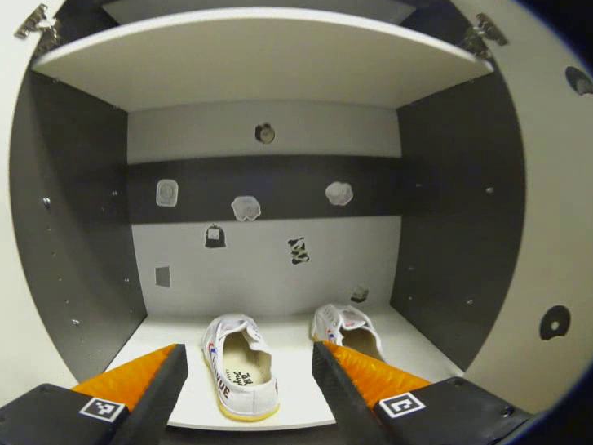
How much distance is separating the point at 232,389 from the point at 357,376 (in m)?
0.180

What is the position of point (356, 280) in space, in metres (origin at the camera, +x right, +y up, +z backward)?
(0.117, -0.121, -0.473)

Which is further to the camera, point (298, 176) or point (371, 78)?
point (298, 176)

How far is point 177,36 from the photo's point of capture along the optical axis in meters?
0.169

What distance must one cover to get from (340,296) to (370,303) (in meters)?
0.071

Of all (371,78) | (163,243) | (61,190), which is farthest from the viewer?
(163,243)

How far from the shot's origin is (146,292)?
41.2cm

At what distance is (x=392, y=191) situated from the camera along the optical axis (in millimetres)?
451

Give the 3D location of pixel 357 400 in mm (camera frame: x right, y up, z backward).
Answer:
(29, -78, -79)

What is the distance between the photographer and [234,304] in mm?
445

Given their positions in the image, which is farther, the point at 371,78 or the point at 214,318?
the point at 214,318

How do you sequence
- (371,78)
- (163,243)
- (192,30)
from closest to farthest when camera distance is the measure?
(192,30)
(371,78)
(163,243)

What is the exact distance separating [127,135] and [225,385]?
1.467 ft

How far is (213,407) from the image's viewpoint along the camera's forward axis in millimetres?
218

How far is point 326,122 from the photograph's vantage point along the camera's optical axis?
1.347 feet

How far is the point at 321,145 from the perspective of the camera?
41.7 centimetres

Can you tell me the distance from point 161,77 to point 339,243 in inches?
15.88

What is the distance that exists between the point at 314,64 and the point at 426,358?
47.2cm

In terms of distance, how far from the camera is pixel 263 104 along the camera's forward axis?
0.388 m

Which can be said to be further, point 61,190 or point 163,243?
point 163,243

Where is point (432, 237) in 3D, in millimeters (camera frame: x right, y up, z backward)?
(217, -25, -372)

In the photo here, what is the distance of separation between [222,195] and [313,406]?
369 mm

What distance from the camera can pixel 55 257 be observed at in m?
0.177
